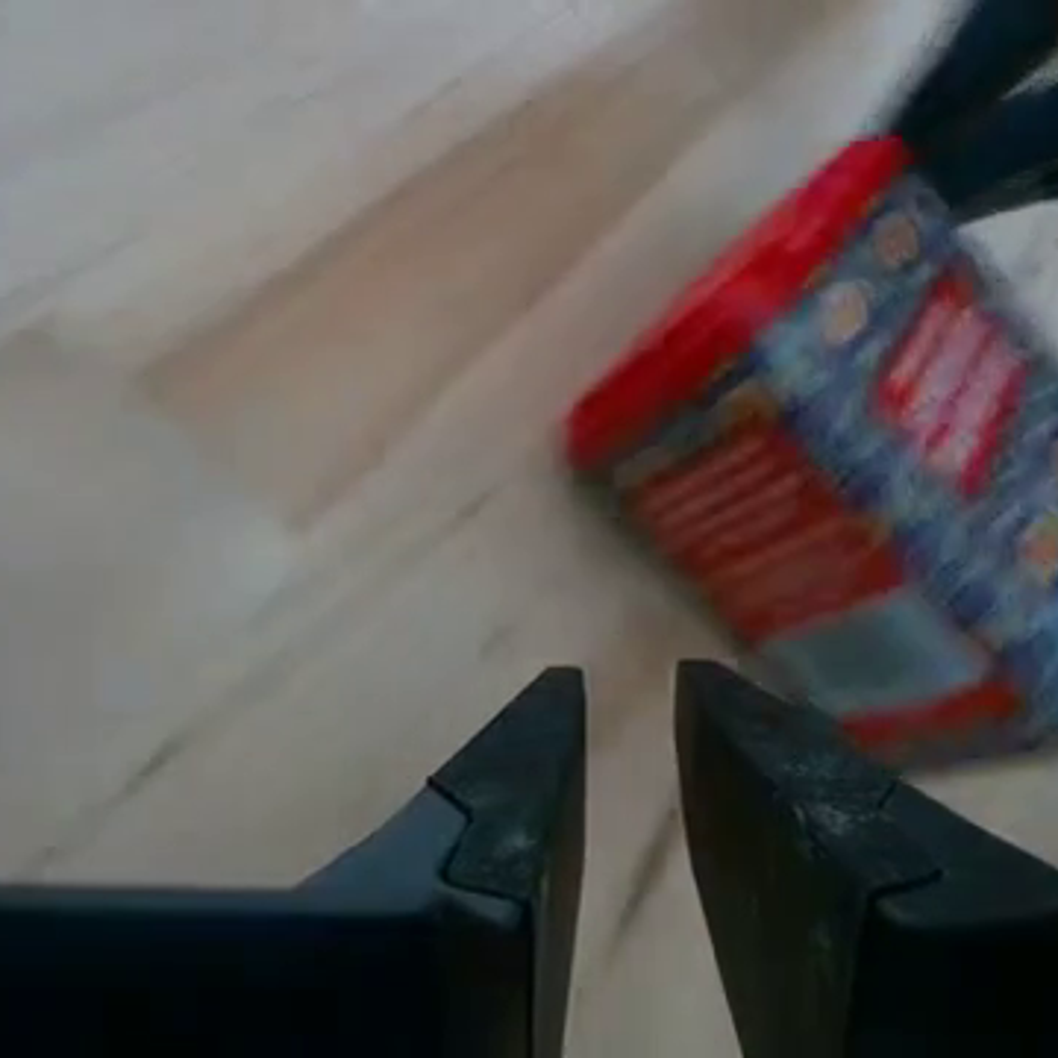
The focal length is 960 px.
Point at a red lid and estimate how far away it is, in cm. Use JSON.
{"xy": [750, 283], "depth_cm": 12.6}
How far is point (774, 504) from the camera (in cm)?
13.2
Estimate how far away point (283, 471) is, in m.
0.136
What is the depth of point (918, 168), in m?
0.187
